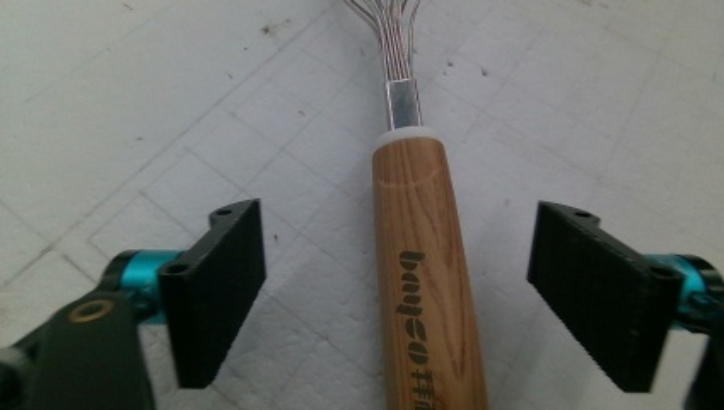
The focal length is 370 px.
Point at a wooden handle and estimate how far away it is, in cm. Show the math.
Pixel: (432, 364)
Edges: (379, 281), (467, 271)
Span in the image = √((467 − 379)² + (281 − 271)²) = 89 px
True span ≈ 2.2 cm
Depth = focal length × true span ÷ span in the image = 370 × 2.2 ÷ 89 = 9.1 cm
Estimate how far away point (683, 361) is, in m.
0.104
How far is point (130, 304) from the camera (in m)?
0.058
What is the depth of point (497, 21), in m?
0.164
